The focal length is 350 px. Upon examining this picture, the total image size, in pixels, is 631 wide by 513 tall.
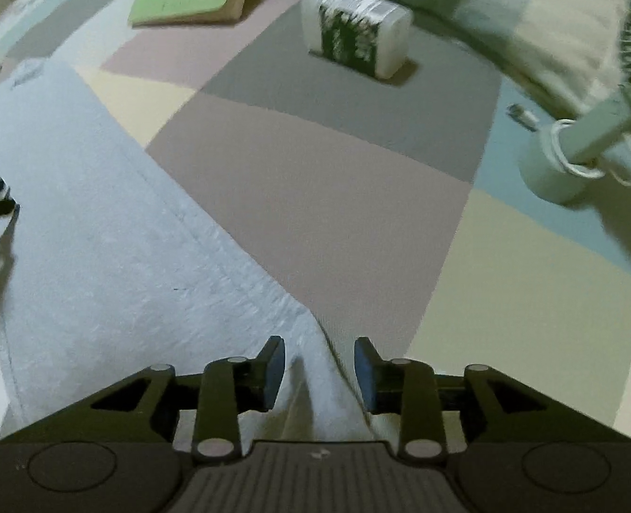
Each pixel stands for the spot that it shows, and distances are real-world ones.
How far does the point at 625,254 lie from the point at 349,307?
229 mm

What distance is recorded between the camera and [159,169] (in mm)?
240

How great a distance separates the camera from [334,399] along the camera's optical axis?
0.538ft

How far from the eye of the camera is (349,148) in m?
0.237

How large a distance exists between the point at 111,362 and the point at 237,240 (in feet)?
0.375

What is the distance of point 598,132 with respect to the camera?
6.71 inches

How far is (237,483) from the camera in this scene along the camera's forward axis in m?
0.047

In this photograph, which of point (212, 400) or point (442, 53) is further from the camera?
point (442, 53)

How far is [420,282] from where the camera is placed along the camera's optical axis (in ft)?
0.662

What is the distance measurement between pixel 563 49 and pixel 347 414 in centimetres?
32.8

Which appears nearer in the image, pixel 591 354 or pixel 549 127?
pixel 591 354

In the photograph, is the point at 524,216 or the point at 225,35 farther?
the point at 225,35

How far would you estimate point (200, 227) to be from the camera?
22.0 centimetres

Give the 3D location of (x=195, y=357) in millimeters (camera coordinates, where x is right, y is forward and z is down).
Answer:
(-70, 191, 58)

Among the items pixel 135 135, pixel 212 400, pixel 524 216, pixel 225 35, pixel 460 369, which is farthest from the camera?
pixel 225 35

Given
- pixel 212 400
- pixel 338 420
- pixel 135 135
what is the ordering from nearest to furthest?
pixel 212 400 → pixel 338 420 → pixel 135 135

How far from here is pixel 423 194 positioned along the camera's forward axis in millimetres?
222

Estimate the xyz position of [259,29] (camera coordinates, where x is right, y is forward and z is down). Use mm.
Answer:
(-58, 301, -229)

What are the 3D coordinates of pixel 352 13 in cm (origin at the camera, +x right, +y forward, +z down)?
(2.6, 21.4, -17.9)

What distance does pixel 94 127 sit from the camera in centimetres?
26.6

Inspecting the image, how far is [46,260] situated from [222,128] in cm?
17.5

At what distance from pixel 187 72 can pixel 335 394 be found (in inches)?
11.67

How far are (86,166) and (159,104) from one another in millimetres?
83
